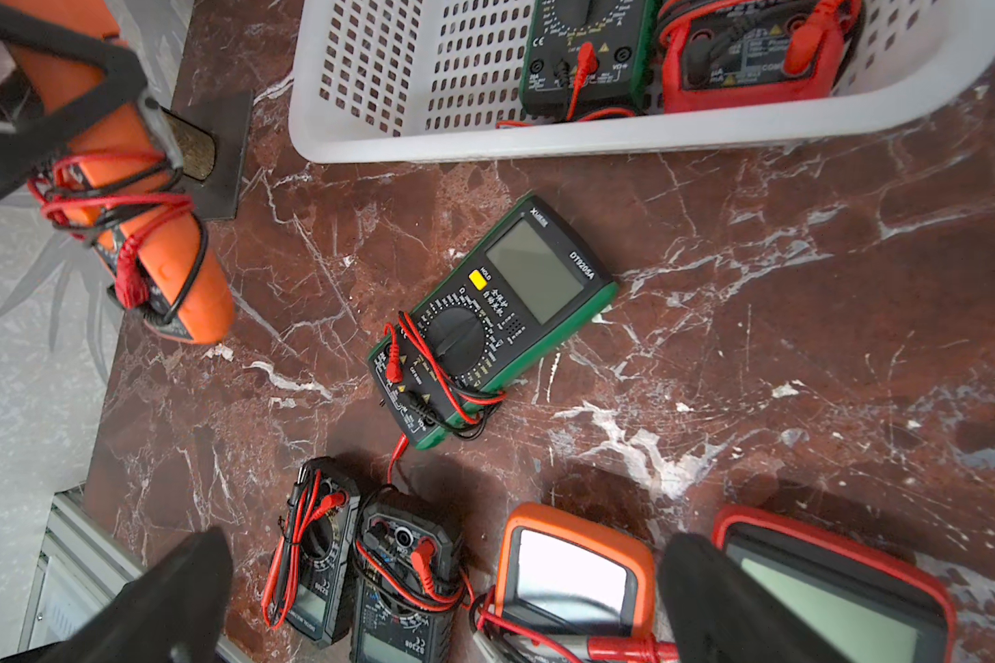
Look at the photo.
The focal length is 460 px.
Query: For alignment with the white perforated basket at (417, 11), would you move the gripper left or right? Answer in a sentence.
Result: With respect to the fingers, the white perforated basket at (417, 11) is located on the left.
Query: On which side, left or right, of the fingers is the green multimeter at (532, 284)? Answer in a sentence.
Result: In this image, the green multimeter at (532, 284) sits on the gripper's right.
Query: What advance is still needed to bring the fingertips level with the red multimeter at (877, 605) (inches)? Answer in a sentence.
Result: Along where the gripper points, the separation between its tips and the red multimeter at (877, 605) is 2.4 inches.
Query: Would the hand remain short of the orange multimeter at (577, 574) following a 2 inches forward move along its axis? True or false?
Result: True
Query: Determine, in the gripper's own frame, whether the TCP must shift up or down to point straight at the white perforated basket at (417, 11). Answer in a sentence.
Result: In the gripper's frame, the vertical direction toward the white perforated basket at (417, 11) is up.
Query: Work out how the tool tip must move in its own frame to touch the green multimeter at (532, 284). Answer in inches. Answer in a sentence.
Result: In the end effector's frame, the offset from the fingertips to the green multimeter at (532, 284) is 2.3 inches to the right, 1.7 inches down and 8.2 inches forward.
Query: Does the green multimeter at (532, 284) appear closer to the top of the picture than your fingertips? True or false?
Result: True.
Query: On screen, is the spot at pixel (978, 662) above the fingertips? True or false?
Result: False.
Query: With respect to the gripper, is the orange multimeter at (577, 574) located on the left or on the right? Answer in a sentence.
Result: From the hand's current position, the orange multimeter at (577, 574) is to the right.
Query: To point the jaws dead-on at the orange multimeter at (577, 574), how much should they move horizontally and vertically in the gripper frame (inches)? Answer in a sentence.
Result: The sideways and vertical offset from the gripper's axis to the orange multimeter at (577, 574) is 2.9 inches to the right and 6.0 inches down.
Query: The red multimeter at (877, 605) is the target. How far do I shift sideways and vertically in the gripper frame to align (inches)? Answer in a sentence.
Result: In the gripper's own frame, pointing the fingers straight at the red multimeter at (877, 605) calls for a shift of 7.4 inches to the right and 4.5 inches down.
